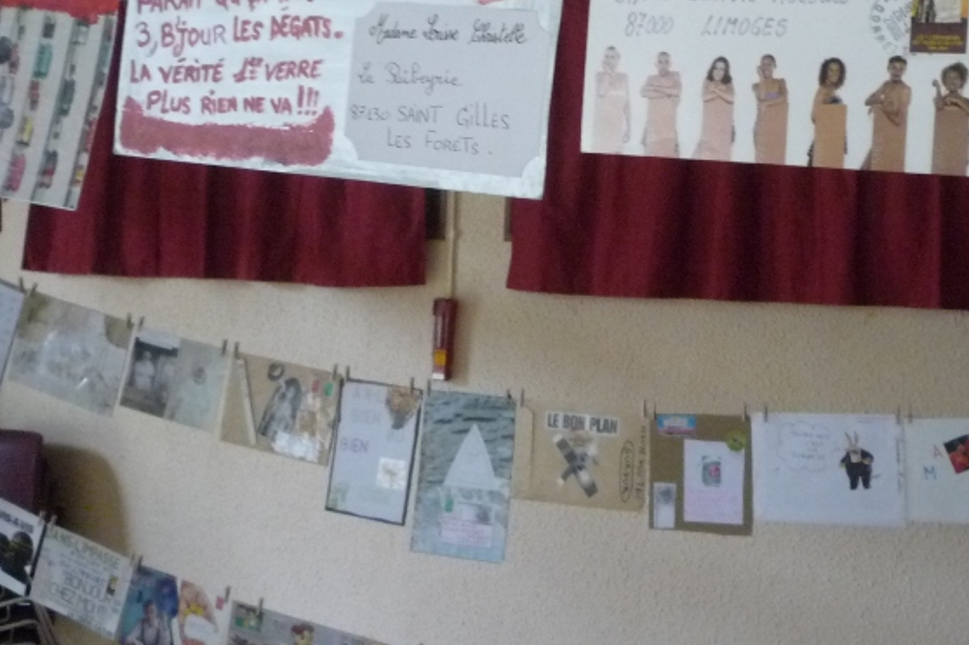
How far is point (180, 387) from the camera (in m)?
2.247
